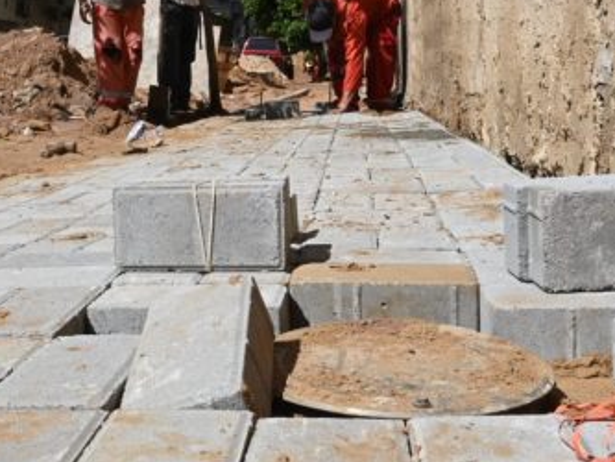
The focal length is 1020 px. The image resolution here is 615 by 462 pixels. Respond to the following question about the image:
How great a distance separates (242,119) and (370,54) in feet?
6.57

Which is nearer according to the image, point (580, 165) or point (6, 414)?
point (6, 414)

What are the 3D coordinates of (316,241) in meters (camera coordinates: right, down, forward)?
(0.03, 0.03, 3.53)

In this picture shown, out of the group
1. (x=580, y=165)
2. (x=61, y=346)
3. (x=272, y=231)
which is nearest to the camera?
(x=61, y=346)

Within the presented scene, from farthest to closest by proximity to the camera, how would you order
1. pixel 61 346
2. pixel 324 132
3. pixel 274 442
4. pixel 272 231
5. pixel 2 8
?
pixel 2 8 > pixel 324 132 > pixel 272 231 > pixel 61 346 > pixel 274 442

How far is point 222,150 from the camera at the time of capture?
7370 millimetres

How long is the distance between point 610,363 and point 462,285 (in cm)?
43

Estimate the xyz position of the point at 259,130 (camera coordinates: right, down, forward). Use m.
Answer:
(-0.44, -0.92, 9.29)

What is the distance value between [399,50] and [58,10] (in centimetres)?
2456

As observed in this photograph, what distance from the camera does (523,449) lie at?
1826 millimetres

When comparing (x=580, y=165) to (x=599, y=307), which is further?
(x=580, y=165)

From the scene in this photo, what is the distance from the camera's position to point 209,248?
311cm

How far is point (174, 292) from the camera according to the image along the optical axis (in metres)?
2.53

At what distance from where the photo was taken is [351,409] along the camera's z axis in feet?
6.99

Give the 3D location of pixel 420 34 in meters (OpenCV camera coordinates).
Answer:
(1.17, -2.08, 10.89)

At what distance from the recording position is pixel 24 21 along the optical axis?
3350 cm

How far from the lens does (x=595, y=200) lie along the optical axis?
105 inches

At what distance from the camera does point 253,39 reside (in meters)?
34.6

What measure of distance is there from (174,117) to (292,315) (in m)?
8.35

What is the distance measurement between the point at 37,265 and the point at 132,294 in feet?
2.14

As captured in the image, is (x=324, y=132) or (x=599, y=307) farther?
(x=324, y=132)

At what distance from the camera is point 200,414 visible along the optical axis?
1.95 metres

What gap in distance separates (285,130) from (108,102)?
200 cm
